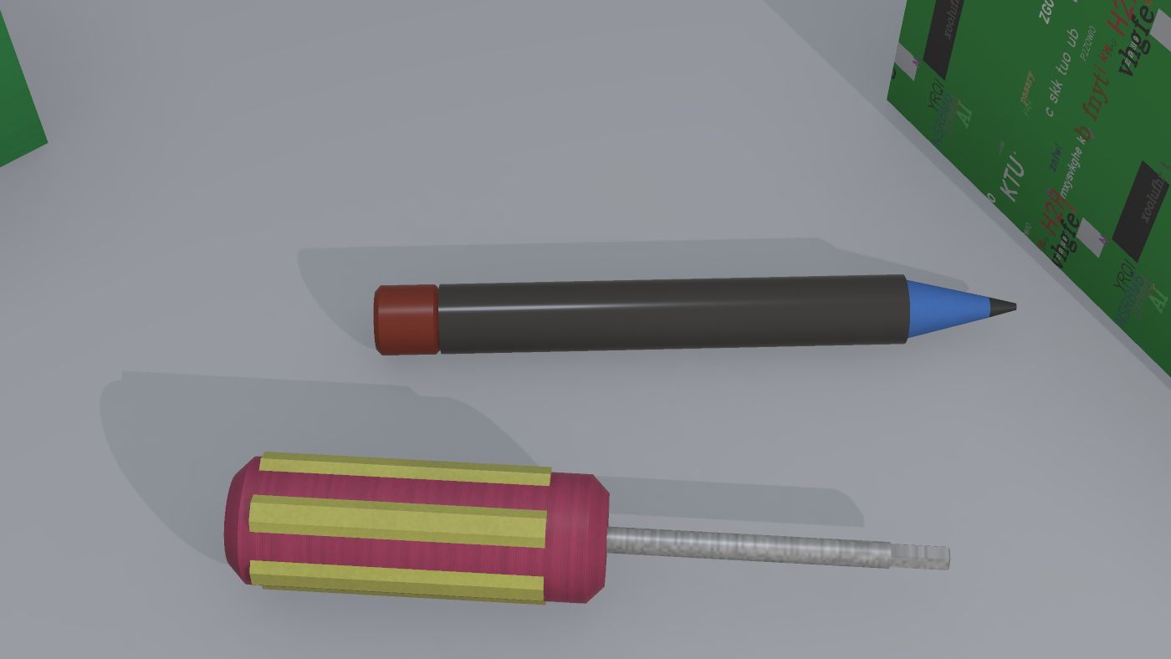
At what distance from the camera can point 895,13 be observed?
39.9cm

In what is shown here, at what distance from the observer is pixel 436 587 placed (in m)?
0.302

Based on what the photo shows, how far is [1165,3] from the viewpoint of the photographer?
0.971 feet

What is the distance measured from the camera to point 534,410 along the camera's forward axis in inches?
13.33

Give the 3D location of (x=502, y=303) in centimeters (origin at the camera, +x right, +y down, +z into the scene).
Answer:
(-1.5, -0.5, 33.7)

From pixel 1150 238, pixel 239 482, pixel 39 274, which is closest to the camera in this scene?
pixel 239 482

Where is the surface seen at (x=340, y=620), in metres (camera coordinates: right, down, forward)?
(-0.042, 0.050, 0.314)

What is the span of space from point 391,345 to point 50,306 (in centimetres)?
7.0

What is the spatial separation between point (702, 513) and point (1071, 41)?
0.349ft

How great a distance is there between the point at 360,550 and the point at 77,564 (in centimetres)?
5.6

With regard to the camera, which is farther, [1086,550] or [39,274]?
[39,274]

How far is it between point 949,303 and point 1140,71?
0.057 meters

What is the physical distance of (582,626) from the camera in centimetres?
31.3

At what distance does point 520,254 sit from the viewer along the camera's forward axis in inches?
14.16

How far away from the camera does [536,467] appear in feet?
1.007

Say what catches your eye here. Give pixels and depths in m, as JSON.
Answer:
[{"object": "screwdriver", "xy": [471, 532], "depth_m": 0.298}]

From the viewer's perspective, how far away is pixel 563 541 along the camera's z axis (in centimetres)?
29.9

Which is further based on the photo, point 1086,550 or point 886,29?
point 886,29
